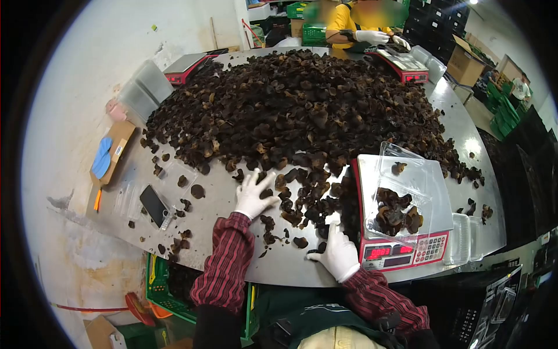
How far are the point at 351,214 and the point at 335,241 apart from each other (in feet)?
0.377

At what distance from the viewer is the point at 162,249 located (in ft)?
1.497

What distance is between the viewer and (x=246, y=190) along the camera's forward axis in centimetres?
47.5

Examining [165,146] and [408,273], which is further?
[165,146]

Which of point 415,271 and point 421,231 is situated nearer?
point 421,231

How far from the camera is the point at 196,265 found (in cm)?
44.2

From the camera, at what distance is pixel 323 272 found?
0.431m

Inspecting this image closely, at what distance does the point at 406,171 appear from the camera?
1.409 ft

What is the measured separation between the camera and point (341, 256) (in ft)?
1.225

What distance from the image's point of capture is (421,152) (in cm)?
51.8

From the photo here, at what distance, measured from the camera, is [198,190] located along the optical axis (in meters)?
0.533

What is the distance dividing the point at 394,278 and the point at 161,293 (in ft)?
3.999

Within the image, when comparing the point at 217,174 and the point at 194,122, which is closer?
the point at 217,174

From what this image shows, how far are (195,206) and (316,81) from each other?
0.590 metres

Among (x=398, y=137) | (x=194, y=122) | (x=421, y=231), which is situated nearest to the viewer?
(x=421, y=231)

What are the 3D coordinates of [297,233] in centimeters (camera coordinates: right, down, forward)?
(0.6, 13.6, 47.9)

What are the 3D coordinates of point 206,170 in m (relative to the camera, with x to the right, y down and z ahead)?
(-0.310, -0.046, 0.568)

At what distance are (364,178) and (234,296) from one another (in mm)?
411

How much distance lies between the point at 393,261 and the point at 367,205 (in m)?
0.177

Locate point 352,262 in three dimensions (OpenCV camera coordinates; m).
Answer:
(0.133, 0.182, 0.371)

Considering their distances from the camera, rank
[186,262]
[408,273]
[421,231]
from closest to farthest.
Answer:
[421,231]
[408,273]
[186,262]

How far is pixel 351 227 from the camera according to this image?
1.540ft

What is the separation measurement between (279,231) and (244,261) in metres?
0.128
